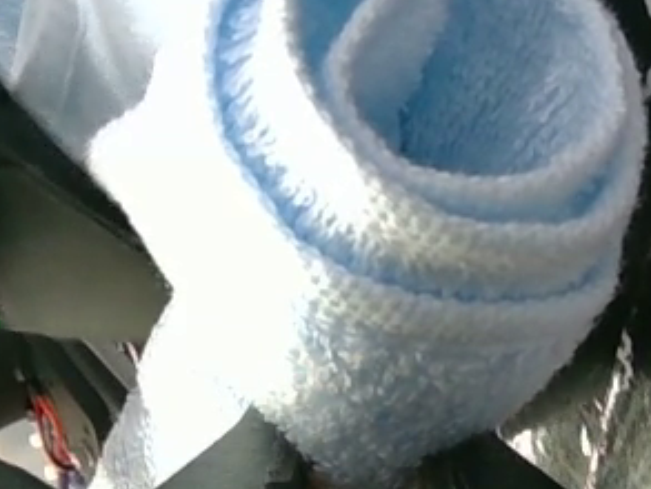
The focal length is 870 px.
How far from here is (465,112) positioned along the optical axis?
94 millimetres

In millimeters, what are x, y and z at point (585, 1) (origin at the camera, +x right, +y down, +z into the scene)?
(27, -25, 90)

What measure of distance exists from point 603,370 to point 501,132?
57 mm

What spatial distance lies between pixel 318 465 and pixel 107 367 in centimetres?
29.9

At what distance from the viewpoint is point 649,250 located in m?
0.118

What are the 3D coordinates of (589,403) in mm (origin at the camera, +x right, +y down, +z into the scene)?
(43, 26, 139)

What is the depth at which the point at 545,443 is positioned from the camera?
0.497ft

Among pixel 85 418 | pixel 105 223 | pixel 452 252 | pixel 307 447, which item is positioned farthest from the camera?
pixel 85 418

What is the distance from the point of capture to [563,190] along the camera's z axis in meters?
0.085

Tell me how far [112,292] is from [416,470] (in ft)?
0.411

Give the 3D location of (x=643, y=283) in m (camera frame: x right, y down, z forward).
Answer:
(0.045, 0.006, 0.121)

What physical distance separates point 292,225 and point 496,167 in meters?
0.023

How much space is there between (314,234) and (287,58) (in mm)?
17

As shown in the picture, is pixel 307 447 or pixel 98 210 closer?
pixel 307 447

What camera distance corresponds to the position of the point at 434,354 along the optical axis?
8.9cm

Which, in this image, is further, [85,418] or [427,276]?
[85,418]

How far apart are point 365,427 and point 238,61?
4.2cm

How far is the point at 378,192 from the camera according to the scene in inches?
3.19

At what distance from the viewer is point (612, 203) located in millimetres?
87

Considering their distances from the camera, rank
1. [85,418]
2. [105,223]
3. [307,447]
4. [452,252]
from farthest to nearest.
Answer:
[85,418] > [105,223] > [307,447] > [452,252]

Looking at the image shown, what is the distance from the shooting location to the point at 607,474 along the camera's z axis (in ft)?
0.462

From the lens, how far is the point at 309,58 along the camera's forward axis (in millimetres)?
85
